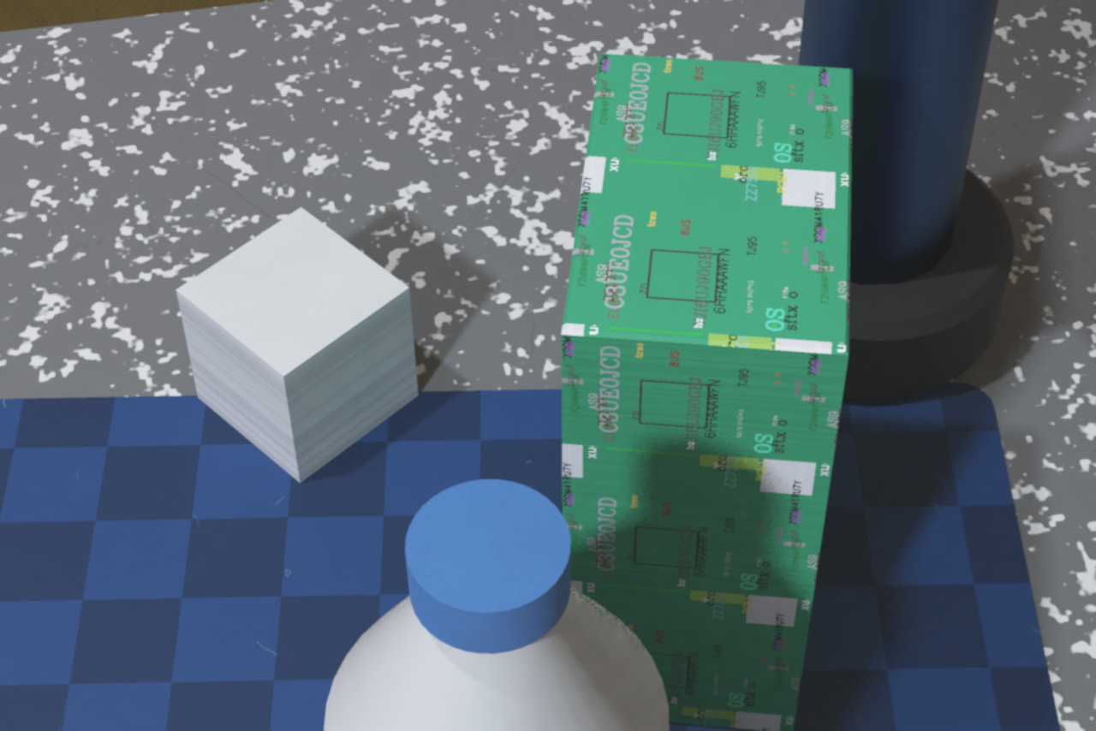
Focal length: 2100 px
Measured from the camera, the cube at x=300, y=342 sits behind point x=610, y=315 by 14.1 cm.
The camera sees the box at x=708, y=368 at a depth of 46.7 cm.
The cube at x=300, y=342 and the box at x=708, y=368 sit about 17.7 cm from each other.
In this image, the depth of point x=628, y=169 is roughly 49.7 cm.
The range offset of point x=403, y=29 beyond point x=671, y=614 is 23.8 cm.
Between point x=799, y=206 and point x=146, y=530, the lens is nearest to point x=799, y=206.
In this image, the depth of point x=685, y=150 is roughly 50.2 cm.
